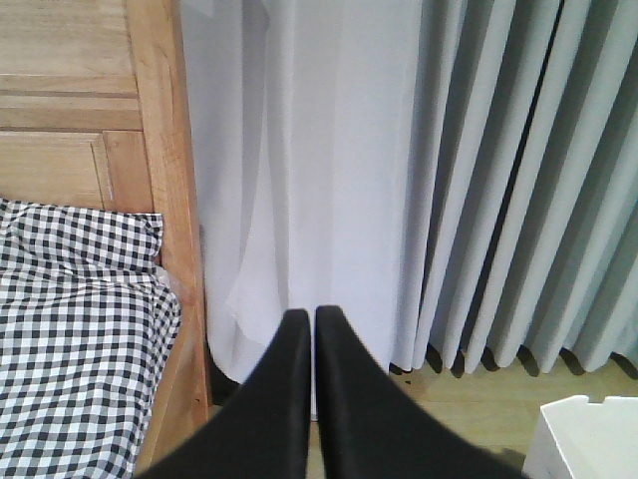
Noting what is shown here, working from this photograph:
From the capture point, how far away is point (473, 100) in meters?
0.963

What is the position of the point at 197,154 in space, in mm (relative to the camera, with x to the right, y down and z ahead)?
(-206, -120, 923)

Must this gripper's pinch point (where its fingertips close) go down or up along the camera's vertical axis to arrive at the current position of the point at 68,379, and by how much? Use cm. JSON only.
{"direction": "down", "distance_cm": 16.8}

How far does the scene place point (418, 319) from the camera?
4.088ft

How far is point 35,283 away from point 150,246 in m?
0.182

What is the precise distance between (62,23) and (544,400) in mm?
1351

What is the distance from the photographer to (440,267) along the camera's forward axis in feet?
3.783

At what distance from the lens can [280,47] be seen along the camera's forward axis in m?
0.800

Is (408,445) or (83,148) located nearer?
(408,445)

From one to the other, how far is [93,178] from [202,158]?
19.5 centimetres

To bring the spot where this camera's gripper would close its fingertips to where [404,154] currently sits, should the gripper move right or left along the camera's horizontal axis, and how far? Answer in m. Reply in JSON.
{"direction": "right", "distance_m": 0.178}

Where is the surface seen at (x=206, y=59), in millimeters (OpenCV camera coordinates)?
(-178, -281, 873)

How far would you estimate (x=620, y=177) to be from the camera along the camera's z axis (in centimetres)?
105.9

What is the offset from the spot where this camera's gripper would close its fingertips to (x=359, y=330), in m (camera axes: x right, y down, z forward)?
(0.110, 0.210, 0.936)

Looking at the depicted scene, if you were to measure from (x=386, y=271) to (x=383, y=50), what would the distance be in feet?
1.409

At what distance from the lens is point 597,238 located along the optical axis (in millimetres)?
1134

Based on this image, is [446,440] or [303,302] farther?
[303,302]

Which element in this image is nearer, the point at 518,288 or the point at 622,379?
the point at 518,288

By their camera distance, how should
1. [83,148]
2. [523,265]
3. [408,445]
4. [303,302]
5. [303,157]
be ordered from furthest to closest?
1. [523,265]
2. [303,302]
3. [303,157]
4. [83,148]
5. [408,445]

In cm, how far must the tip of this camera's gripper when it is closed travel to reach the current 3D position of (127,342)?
61.3

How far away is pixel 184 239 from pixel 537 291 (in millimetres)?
871

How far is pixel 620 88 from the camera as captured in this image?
1.031 meters

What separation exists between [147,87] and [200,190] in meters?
0.245

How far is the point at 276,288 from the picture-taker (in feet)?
3.260

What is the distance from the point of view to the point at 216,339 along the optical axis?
1017mm

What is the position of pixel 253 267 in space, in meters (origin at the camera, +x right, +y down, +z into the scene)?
(-0.109, 0.100, 0.994)

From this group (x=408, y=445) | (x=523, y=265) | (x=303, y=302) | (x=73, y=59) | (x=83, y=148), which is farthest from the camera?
(x=523, y=265)
